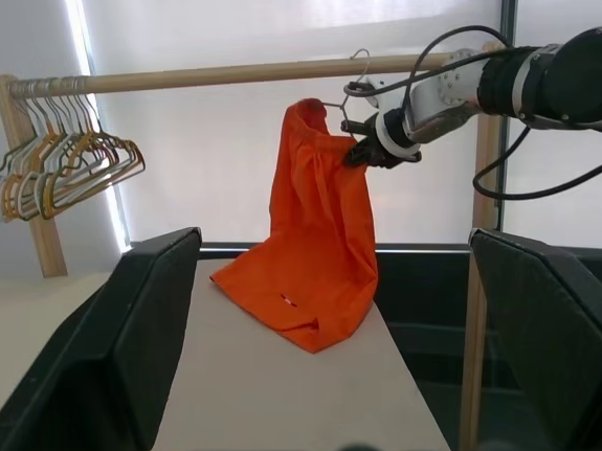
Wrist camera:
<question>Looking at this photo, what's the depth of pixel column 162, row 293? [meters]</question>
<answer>~0.078 meters.</answer>
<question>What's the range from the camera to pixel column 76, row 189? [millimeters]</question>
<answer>~621 millimeters.</answer>
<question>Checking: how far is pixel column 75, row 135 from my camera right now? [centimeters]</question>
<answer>~66.1 centimeters.</answer>
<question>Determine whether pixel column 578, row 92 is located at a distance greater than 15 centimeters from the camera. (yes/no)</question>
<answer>Yes.</answer>
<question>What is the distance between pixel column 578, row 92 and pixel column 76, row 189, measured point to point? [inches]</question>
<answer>~25.0 inches.</answer>
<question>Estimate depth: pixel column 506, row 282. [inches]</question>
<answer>~3.5 inches.</answer>
